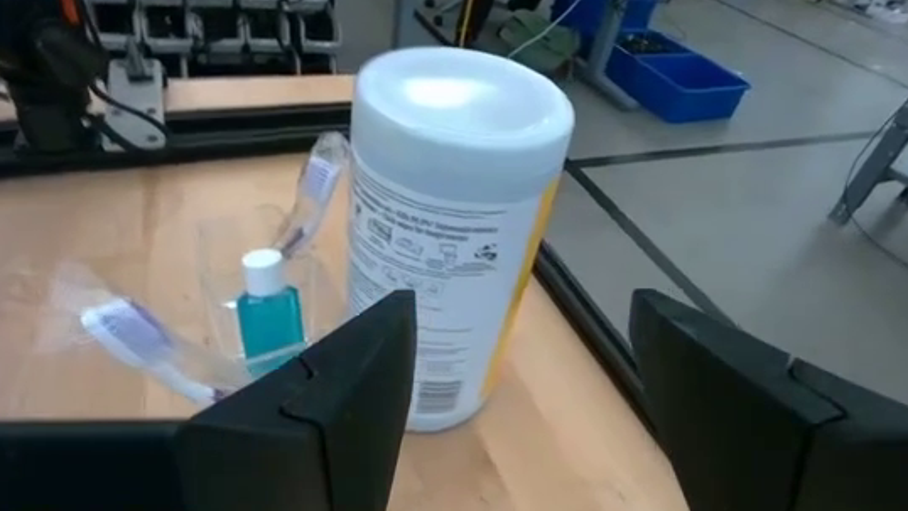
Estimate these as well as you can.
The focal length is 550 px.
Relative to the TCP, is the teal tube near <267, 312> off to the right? No
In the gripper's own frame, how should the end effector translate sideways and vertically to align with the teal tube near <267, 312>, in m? Left 0.130m; down 0.109m
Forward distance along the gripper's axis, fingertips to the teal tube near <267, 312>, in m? 0.183m
